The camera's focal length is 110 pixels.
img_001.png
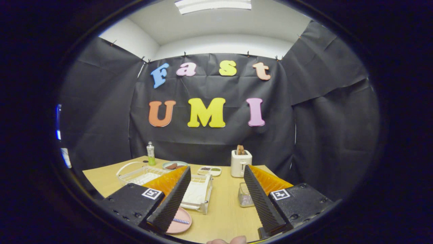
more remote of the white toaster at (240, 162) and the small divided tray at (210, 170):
The small divided tray.
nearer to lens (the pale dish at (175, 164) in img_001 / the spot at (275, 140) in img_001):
The pale dish at (175, 164) in img_001.
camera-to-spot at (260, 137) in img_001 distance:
969 millimetres.
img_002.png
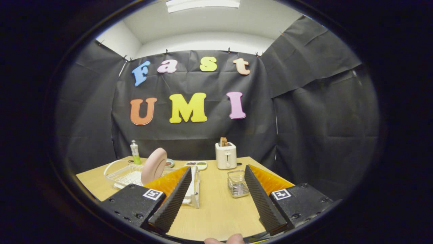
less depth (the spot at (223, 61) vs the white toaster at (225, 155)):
The white toaster at (225, 155).
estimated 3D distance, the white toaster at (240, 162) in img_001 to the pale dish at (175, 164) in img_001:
489 millimetres.
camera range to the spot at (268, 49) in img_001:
1077 millimetres.
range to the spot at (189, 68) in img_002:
978 millimetres.
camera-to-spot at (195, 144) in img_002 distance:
943 millimetres.
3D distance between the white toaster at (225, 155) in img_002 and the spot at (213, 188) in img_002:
268 millimetres.
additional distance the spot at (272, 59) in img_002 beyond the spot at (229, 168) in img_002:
298 millimetres.
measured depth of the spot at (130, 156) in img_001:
834 millimetres.
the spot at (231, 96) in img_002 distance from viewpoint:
1036 millimetres.
